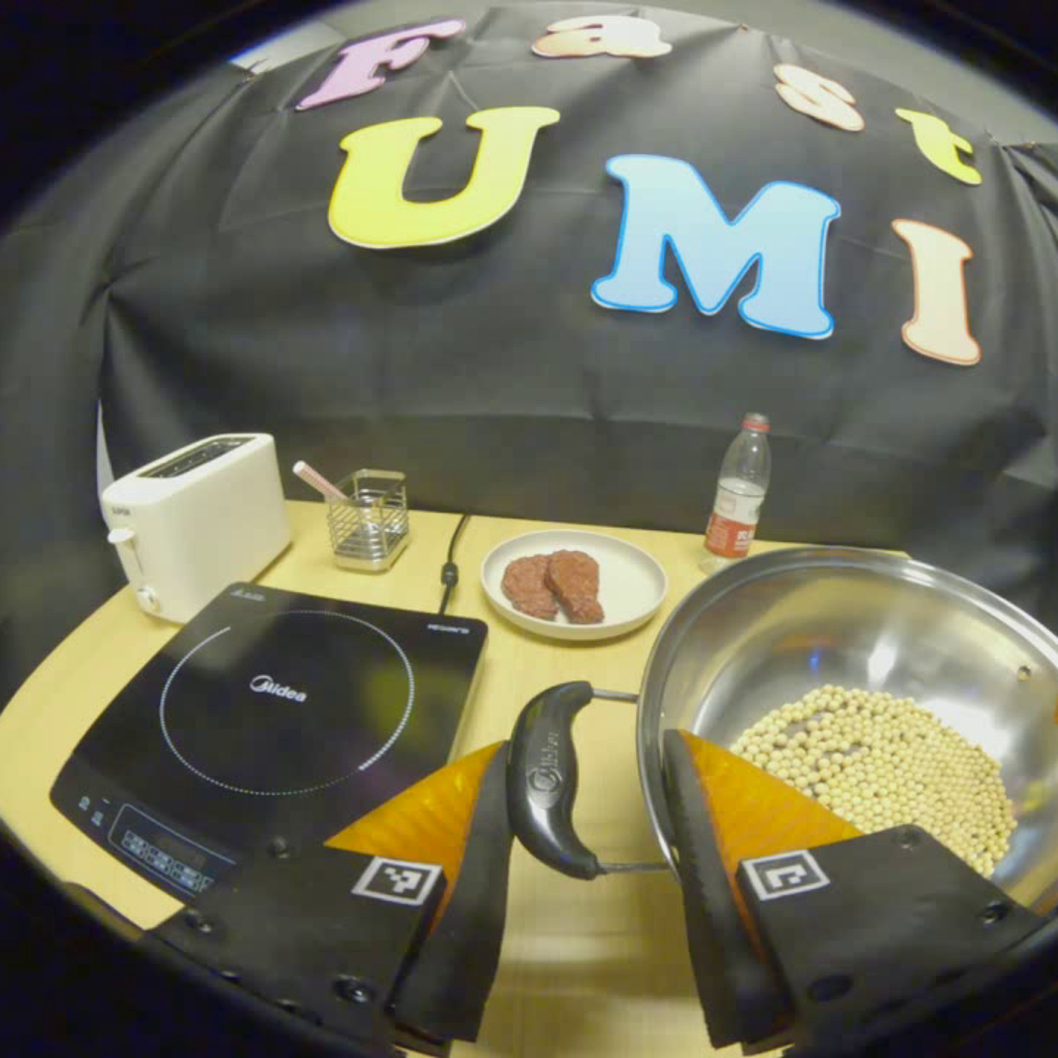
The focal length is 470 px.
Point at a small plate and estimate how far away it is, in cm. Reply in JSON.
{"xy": [632, 585], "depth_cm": 56.2}
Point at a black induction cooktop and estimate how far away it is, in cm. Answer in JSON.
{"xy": [279, 722], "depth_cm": 25.8}
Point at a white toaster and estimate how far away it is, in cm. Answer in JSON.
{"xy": [194, 512], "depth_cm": 37.0}
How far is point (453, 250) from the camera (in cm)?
53.8
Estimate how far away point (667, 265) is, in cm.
56.8
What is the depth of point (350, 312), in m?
0.564
